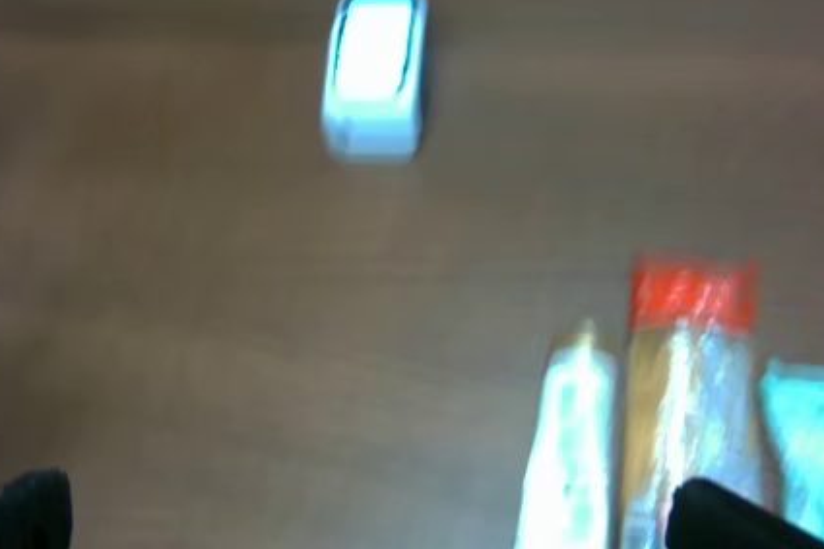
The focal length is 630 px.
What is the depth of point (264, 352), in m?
0.56
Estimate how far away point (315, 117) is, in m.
0.68
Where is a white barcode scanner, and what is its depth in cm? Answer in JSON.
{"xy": [373, 68], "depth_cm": 59.1}
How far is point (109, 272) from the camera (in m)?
0.64
